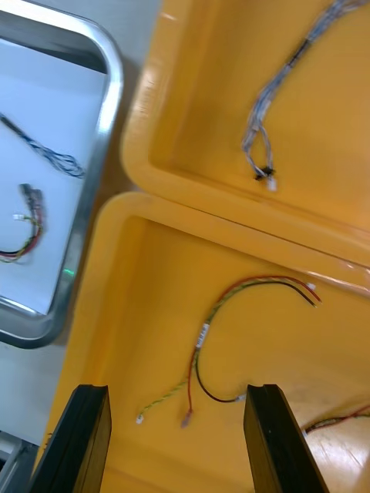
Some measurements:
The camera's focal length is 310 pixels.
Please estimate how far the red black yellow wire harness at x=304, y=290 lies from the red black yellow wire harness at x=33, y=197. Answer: That's roughly 24.1 cm.
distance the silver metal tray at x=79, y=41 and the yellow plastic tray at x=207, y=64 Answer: Just about 9.2 cm.
